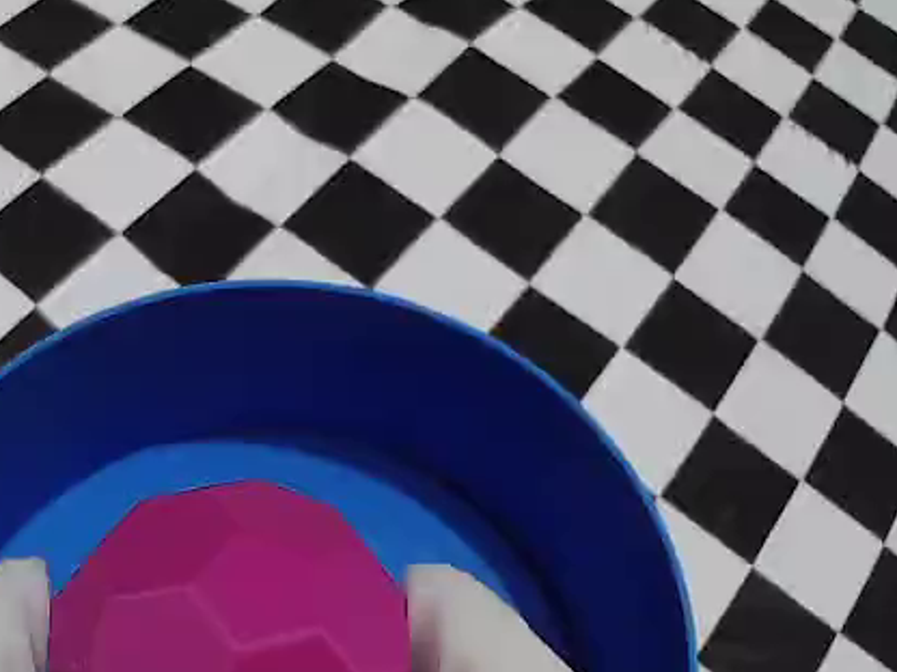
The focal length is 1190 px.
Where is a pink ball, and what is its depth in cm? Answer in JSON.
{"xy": [231, 640], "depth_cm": 10.4}
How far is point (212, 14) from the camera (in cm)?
23.1
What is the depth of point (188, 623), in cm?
10.5
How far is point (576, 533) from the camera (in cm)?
15.8
